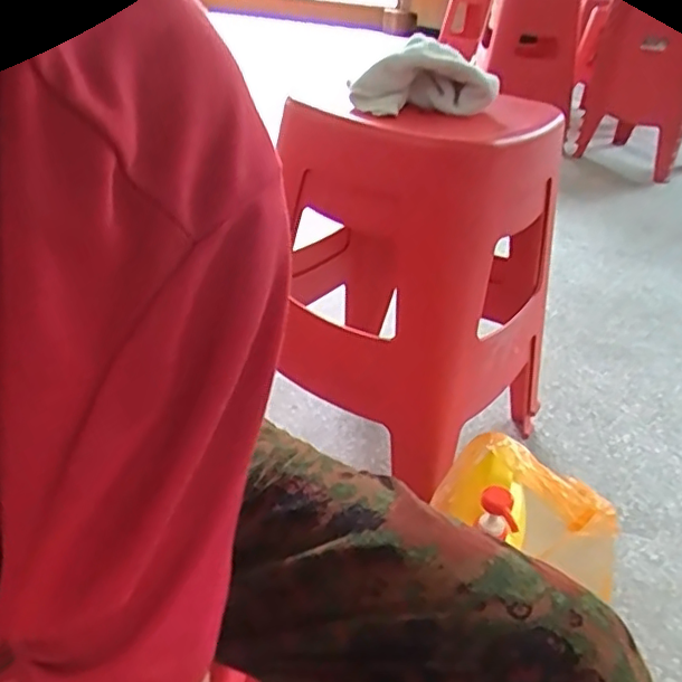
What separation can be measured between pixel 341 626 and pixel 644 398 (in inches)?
38.83

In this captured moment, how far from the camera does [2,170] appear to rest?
15.6 cm

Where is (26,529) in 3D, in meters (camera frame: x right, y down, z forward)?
(-0.083, 0.050, 0.176)

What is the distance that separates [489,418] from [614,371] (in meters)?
0.300

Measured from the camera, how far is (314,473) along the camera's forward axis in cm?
40.7

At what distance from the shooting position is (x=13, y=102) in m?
0.154

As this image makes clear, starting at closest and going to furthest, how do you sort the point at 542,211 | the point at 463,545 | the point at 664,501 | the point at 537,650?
the point at 537,650
the point at 463,545
the point at 542,211
the point at 664,501

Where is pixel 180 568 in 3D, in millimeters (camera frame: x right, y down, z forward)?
(-50, 71, 206)

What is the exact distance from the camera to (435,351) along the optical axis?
75.1 centimetres

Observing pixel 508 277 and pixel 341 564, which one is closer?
pixel 341 564

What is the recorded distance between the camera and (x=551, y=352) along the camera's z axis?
1.272 meters

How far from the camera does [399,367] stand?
2.529ft

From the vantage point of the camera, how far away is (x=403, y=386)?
77.3 cm

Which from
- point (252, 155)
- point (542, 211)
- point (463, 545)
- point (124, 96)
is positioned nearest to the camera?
point (124, 96)

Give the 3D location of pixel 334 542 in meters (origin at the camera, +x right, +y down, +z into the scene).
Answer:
(-0.003, 0.110, 0.361)

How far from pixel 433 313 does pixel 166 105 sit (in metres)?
0.584

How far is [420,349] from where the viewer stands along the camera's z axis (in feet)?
2.481

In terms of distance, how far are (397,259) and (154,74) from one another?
60.3 centimetres

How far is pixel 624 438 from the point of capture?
1.062 m

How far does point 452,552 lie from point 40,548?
218mm

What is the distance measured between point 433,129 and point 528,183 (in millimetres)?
168

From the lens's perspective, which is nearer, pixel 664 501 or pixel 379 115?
pixel 379 115

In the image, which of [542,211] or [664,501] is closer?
[542,211]
